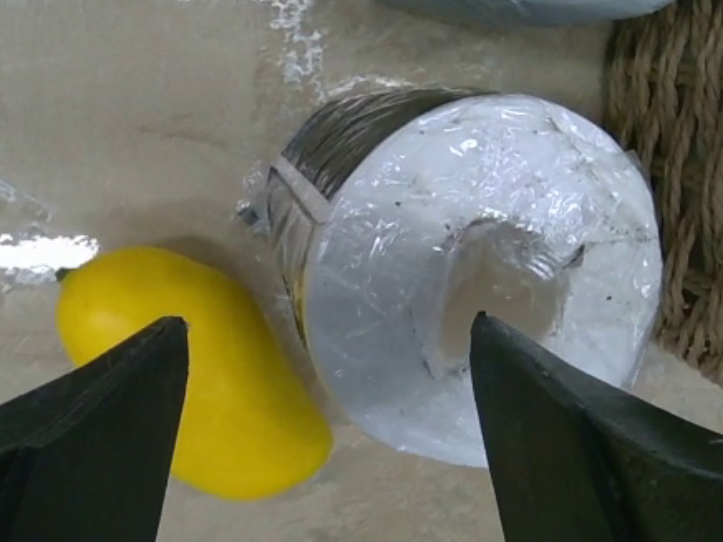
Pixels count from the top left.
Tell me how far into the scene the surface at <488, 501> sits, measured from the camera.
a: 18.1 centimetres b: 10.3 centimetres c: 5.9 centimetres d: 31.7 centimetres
d
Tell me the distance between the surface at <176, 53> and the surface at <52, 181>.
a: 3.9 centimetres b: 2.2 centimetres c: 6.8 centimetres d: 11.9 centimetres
c
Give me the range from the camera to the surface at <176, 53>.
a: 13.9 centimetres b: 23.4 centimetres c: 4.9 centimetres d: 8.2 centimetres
b
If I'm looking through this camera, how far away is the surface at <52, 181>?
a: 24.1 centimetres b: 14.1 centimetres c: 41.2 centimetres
a
